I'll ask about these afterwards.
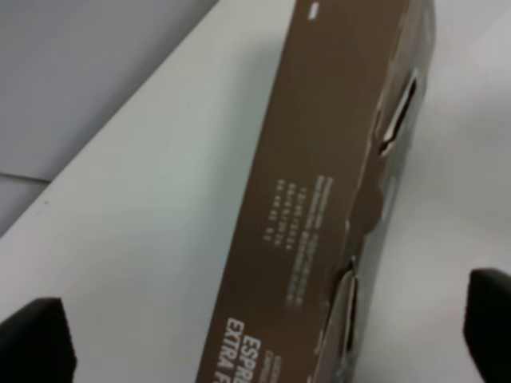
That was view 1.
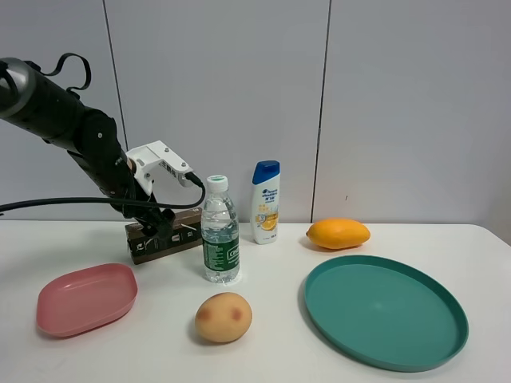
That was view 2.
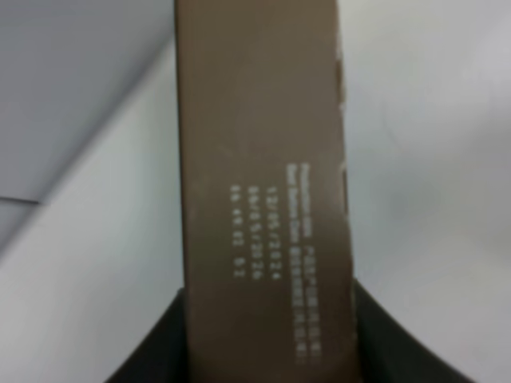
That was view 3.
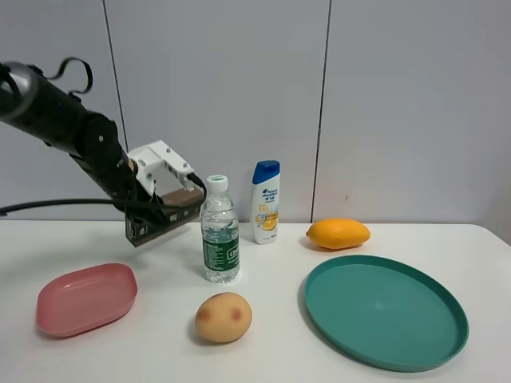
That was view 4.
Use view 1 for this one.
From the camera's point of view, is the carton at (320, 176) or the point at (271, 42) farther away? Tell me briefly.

The point at (271, 42) is farther.

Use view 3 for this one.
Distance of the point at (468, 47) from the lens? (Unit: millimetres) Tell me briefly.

The depth is 171 mm.

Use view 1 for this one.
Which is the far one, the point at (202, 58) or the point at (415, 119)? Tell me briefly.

The more distant is the point at (202, 58).

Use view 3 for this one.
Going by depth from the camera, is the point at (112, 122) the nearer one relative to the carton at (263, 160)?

No

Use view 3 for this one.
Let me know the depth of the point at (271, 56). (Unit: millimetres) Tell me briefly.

It's roughly 92 mm from the lens.

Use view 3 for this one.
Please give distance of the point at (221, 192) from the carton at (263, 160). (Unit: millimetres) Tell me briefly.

My estimate is 10 mm.

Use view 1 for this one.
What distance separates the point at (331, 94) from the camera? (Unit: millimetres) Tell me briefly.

Looks like 116 mm.

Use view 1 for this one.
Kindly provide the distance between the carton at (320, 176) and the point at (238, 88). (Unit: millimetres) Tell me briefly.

Estimated: 102 mm.

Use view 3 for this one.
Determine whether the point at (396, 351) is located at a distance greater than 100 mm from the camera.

No

